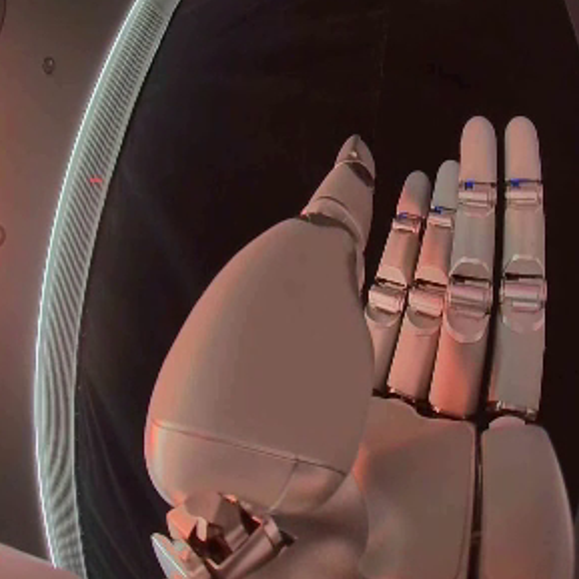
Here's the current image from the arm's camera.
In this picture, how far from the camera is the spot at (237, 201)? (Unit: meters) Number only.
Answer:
0.643
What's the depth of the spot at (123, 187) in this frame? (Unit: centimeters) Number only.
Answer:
101.3
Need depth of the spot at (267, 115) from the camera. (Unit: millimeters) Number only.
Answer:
645
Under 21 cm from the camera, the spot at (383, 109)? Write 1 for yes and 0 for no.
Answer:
0
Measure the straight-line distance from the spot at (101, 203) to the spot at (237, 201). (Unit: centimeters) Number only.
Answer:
86.3
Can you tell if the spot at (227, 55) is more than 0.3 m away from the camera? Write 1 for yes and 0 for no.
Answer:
1
